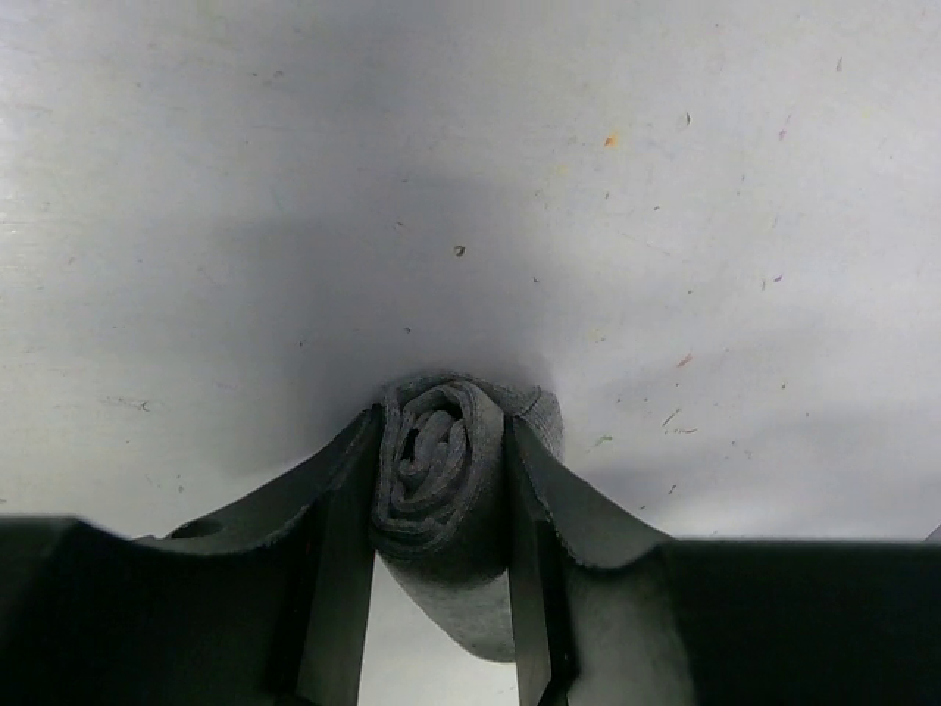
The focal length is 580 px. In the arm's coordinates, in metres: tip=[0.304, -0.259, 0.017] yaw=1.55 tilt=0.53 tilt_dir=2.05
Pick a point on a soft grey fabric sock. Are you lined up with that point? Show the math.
Soft grey fabric sock: pixel (438, 530)
Spot straight below the gripper: (445, 425)
Gap right in the picture ≈ -0.015 m
Gap up in the picture ≈ 0.000 m
Picture right, in the arm's axes = (cos(yaw), sin(yaw)) = (cos(1.55), sin(1.55)) = (0.021, 1.000)
Picture up, in the arm's axes = (-sin(yaw), cos(yaw)) = (-1.000, 0.021)
Move = gap right × picture right + gap up × picture up = -0.015 × (0.021, 1.000) + 0.000 × (-1.000, 0.021) = (0.000, -0.015) m
New position = tip + move = (0.304, -0.259) + (0.000, -0.015) = (0.304, -0.274) m
Length of the move = √(0.000² + (-0.015)²) = 0.015 m
Lined up (within 0.02 m)? 0.015 < 0.02, so yes
